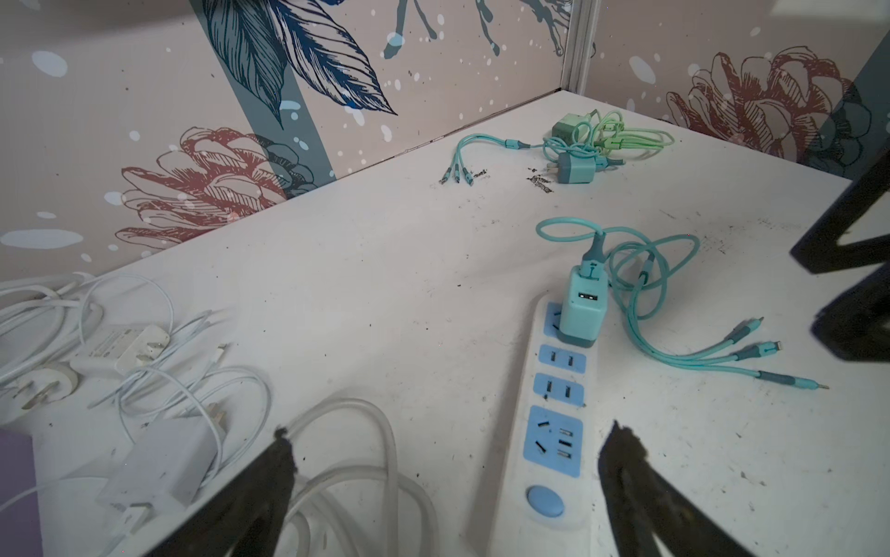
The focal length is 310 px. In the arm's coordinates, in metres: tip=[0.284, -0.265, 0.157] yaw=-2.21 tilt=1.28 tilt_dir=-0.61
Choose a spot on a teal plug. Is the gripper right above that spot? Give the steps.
Teal plug: pixel (583, 314)
Going straight down, the gripper lands at: (462, 540)
Error right in the image ≈ 0.094 m
Error up in the image ≈ 0.103 m
Image right, in the arm's axes = (cos(yaw), sin(yaw)) = (cos(-2.21), sin(-2.21)) = (-0.597, -0.803)
Image up, in the arm's axes = (-sin(yaw), cos(yaw)) = (0.803, -0.597)
Move = error right × image right + error up × image up = 0.094 × (-0.597, -0.803) + 0.103 × (0.803, -0.597) = (0.027, -0.137) m
New position = tip + move = (0.284, -0.265) + (0.027, -0.137) = (0.311, -0.402) m
Distance to move = √(0.027² + (-0.137)²) = 0.140 m
Lined up (within 0.02 m)? 0.140 ≥ 0.02, so no
